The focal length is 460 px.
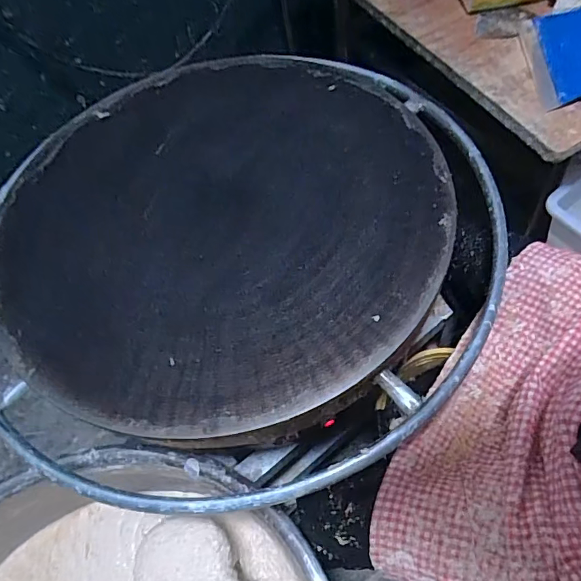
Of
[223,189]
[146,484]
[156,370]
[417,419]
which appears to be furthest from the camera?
[146,484]

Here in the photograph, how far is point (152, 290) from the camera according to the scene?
0.594 metres

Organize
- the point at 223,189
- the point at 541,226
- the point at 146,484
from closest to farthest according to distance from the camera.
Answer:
the point at 223,189
the point at 146,484
the point at 541,226

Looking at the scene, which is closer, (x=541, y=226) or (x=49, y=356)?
(x=49, y=356)

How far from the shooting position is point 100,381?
20.66 inches

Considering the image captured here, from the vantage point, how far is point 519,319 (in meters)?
0.566

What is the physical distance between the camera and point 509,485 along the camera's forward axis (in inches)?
16.27

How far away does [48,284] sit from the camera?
2.031 feet

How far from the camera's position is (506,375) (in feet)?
1.826

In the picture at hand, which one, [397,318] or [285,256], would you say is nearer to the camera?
[397,318]

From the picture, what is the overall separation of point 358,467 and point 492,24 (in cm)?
72.2

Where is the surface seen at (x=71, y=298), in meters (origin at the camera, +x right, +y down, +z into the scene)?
(-0.257, 0.016, 0.607)

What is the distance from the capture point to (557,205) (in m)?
0.698

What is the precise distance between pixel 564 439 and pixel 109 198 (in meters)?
0.634

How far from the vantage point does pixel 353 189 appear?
59.3 cm

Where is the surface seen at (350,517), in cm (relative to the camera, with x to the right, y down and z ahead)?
(6.7, 25.3, 47.4)

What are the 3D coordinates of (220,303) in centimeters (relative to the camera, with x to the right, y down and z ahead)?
(-7.5, 1.9, 54.6)

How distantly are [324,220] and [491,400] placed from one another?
31.6 cm

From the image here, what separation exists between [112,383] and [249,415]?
0.160 meters

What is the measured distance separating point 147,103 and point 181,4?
1.652 ft

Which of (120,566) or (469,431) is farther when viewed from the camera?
(120,566)

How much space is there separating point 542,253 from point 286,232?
340 millimetres

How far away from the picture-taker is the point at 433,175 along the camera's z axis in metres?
0.587
